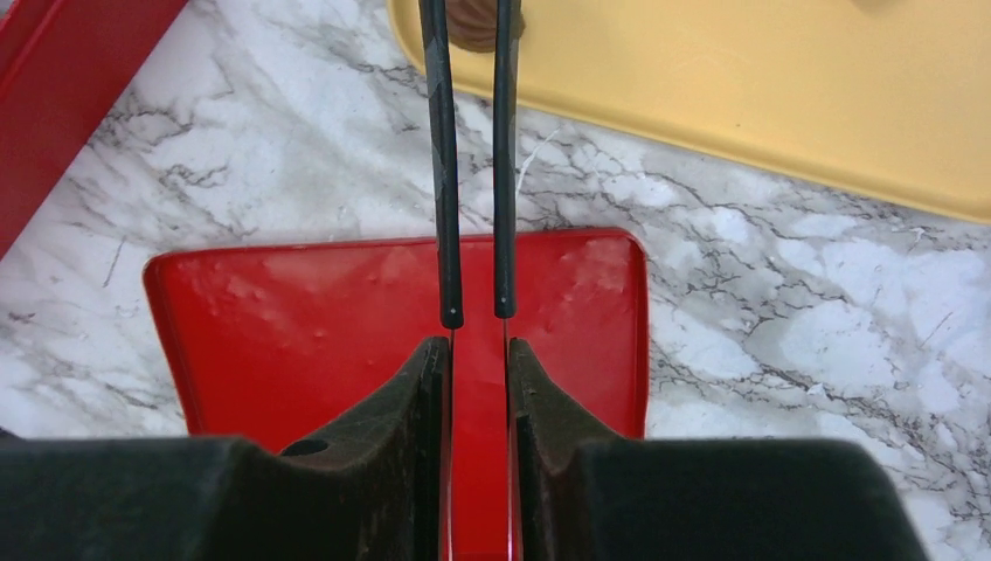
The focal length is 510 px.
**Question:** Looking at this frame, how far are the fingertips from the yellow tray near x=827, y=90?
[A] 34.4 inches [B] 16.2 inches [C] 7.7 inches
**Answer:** [C]

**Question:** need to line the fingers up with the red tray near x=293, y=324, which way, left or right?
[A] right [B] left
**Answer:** [B]

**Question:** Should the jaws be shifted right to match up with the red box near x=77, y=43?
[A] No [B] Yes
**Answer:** [A]

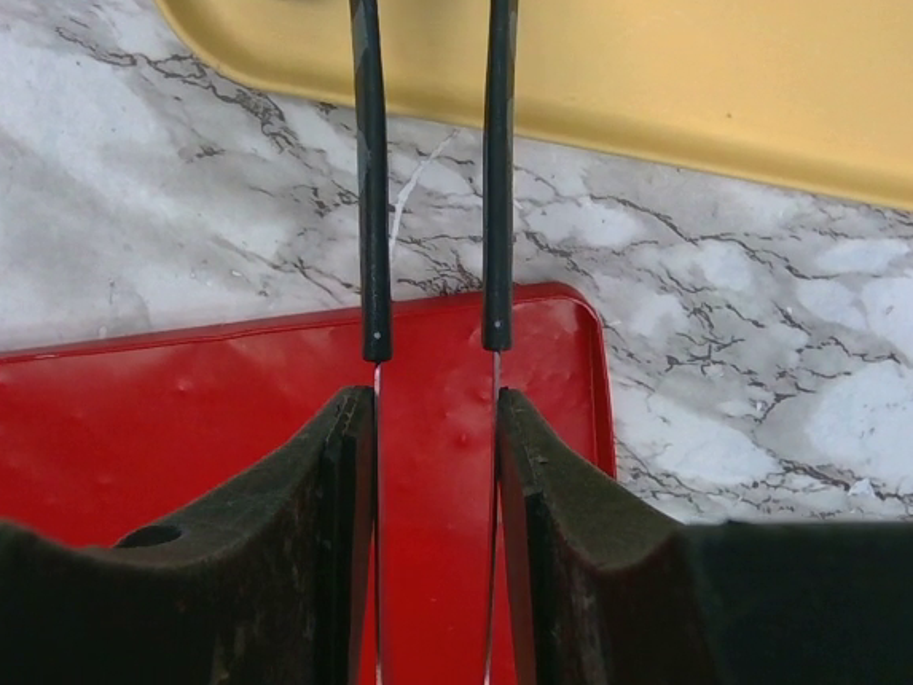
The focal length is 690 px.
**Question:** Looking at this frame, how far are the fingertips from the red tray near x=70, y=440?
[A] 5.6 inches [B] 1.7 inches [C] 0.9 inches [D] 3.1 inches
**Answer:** [A]

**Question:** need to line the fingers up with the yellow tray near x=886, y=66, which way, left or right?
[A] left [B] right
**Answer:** [B]

